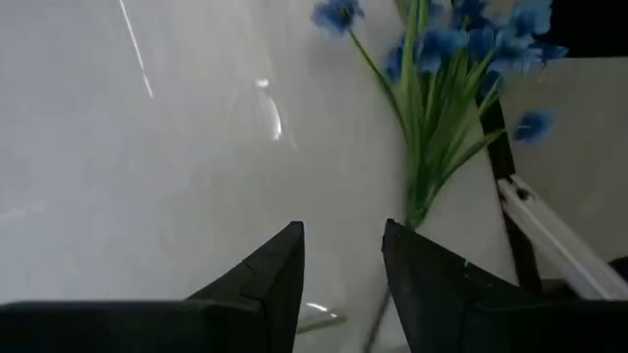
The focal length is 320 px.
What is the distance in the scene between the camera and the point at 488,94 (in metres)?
0.258

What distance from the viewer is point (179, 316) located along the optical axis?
35 millimetres

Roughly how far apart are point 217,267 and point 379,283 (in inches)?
5.03

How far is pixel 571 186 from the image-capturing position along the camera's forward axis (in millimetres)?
289

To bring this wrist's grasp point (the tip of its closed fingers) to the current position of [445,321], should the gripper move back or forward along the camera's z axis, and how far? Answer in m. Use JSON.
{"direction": "back", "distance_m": 0.044}

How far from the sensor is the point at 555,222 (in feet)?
0.787

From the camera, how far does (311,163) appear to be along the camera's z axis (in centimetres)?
24.0

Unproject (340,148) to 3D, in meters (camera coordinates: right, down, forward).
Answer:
(0.018, -0.024, 0.244)

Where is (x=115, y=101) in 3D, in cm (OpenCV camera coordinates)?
(-13.5, -5.2, 21.1)

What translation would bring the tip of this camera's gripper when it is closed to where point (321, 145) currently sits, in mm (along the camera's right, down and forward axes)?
(-7, -45, 131)

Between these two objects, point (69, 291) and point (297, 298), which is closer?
point (297, 298)

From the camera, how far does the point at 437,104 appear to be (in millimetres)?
245

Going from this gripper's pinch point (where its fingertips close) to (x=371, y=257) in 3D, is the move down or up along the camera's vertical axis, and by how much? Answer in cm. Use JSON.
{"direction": "down", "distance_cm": 4.4}

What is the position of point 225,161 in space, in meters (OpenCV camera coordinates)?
(-0.066, -0.013, 0.227)

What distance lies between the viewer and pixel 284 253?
0.264ft

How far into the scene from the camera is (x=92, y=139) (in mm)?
210

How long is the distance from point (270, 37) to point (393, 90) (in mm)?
101

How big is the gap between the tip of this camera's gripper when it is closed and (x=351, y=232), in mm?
144

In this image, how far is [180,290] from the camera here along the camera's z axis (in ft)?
0.745

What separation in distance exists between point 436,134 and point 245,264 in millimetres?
214

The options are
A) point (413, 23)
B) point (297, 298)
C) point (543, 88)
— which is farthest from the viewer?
point (543, 88)

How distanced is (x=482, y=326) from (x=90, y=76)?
0.252 meters

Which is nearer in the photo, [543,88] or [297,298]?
[297,298]

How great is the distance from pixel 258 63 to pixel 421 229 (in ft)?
0.600

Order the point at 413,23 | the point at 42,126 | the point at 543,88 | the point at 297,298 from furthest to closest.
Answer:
the point at 543,88 > the point at 413,23 > the point at 42,126 > the point at 297,298

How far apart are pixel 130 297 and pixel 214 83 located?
0.161m
